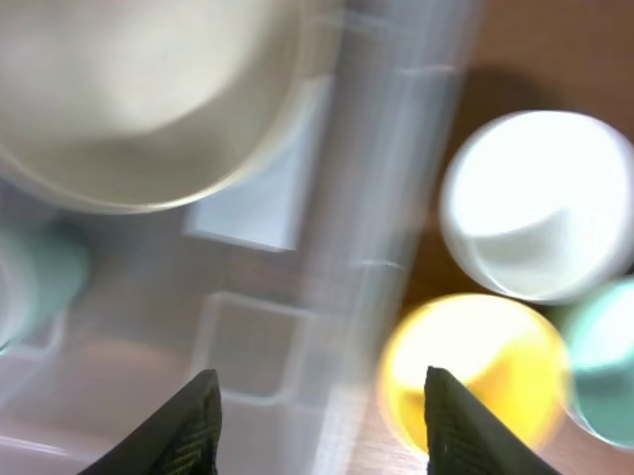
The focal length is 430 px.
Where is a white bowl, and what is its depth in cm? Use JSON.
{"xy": [547, 197], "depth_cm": 31.4}
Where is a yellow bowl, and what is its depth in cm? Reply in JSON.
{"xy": [477, 335], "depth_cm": 32.1}
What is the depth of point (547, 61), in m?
0.309
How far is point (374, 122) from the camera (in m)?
0.307
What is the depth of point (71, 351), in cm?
31.1
